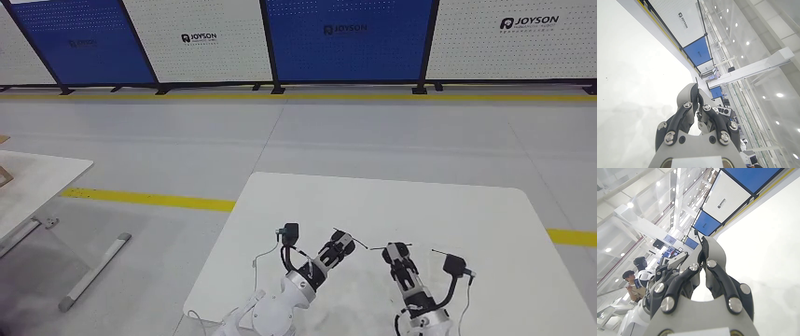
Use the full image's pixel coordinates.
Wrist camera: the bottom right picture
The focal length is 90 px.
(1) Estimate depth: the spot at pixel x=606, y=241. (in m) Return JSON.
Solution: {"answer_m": 3.57}
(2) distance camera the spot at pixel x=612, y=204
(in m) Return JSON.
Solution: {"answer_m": 2.69}
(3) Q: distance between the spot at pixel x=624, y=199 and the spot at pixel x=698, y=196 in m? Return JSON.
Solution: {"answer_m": 4.01}
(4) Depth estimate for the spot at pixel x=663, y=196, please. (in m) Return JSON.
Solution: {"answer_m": 4.13}
